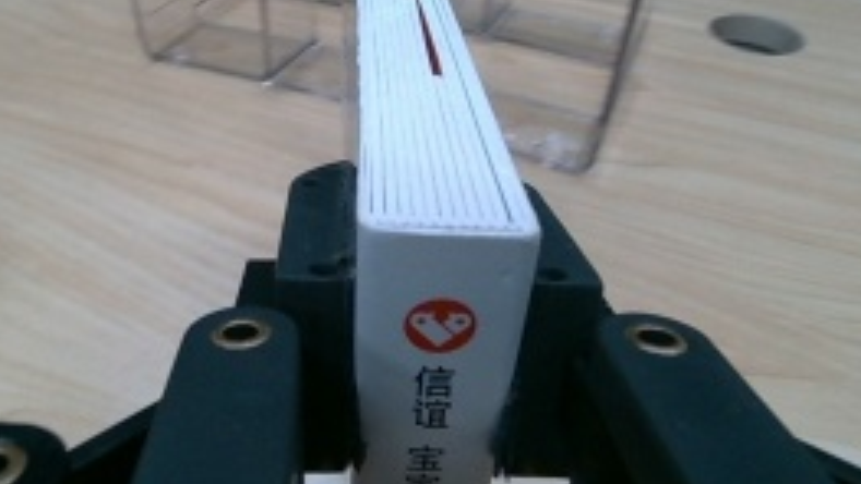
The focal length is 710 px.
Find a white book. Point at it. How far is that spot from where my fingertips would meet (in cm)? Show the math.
Where the fingertips would meet: pixel (405, 244), depth ≈ 11.2 cm
White book: pixel (443, 210), depth ≈ 6.9 cm
Forward = object depth − fingertip depth = 6.9 − 11.2 = -4.3 cm
Right of the fingertips ≈ 0.0 cm
Down from the fingertips ≈ -0.6 cm
Total distance = √(forward² + right² + down²) = √((-4.3)² + 0.0² + (-0.6)²) = 4.3 cm
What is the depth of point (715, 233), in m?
0.27
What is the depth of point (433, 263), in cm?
6.9
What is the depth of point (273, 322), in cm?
7.4
